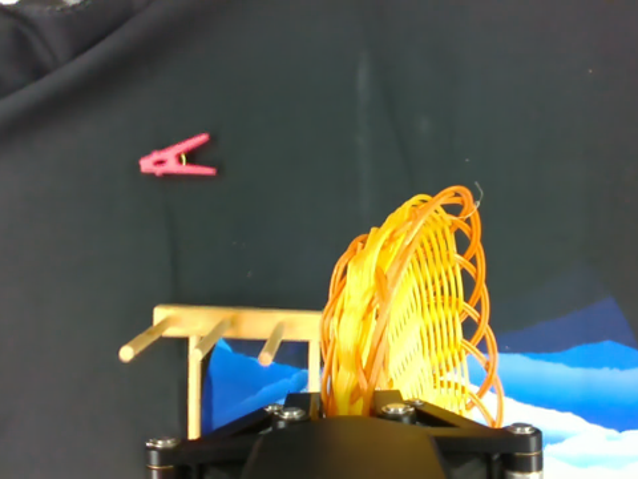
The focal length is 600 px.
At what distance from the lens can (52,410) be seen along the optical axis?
49.9 cm

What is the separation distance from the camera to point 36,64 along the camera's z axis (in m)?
0.473

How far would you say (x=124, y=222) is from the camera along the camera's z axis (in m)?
0.485

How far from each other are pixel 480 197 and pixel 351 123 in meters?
0.117

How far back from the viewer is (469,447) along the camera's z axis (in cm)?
13.1

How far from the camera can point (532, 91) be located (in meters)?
0.460

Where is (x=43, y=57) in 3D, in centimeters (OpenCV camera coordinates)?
(-21.0, -13.9, 47.4)

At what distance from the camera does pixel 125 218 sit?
0.485 m

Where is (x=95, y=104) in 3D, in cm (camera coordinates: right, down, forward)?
(-17.3, -10.4, 47.8)

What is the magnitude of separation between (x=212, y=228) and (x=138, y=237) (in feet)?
0.192

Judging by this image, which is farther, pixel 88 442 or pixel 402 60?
pixel 88 442

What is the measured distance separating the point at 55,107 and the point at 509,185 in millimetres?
357

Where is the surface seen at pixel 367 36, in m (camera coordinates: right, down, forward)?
(0.038, -0.156, 0.465)

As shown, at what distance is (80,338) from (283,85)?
259 mm

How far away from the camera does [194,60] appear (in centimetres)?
47.3

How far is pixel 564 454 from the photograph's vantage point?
1.562 ft

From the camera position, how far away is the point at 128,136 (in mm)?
480

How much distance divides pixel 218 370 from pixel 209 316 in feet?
0.158

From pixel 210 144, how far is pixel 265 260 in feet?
0.328
